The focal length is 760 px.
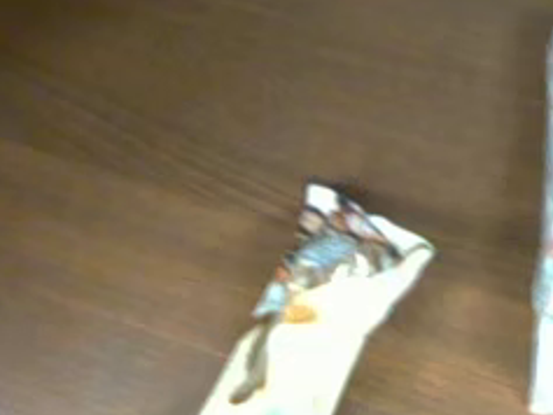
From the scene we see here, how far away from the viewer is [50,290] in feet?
1.935

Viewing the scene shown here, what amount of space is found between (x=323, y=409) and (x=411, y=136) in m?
0.210

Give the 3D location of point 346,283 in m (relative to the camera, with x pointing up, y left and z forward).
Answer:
(-0.047, -0.045, 0.481)

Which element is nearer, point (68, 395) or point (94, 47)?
point (68, 395)

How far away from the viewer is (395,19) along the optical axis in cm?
61.7

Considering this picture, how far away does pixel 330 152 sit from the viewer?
58.3 centimetres

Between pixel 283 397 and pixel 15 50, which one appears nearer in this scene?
pixel 283 397

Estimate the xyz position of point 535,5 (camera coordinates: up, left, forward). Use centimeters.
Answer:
(16.7, -21.3, 59.2)

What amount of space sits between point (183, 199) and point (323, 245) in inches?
5.17

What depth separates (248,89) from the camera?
62.1 cm

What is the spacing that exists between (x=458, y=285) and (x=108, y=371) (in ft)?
0.798

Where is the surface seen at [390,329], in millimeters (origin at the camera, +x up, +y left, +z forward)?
(-83, -79, 520)

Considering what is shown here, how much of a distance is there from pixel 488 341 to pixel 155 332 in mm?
229

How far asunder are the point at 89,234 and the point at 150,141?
83 mm

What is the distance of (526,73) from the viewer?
0.570 meters

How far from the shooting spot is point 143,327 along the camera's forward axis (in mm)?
563

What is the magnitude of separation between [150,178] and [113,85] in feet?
0.314

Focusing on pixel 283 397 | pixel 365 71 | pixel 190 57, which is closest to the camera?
pixel 283 397

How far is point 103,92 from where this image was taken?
0.650 metres

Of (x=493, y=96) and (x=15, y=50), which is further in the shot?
(x=15, y=50)

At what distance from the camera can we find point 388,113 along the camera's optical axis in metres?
0.584

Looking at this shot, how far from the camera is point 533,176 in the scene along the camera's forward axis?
537 millimetres

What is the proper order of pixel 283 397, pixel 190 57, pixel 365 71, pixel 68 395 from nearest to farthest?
1. pixel 283 397
2. pixel 68 395
3. pixel 365 71
4. pixel 190 57
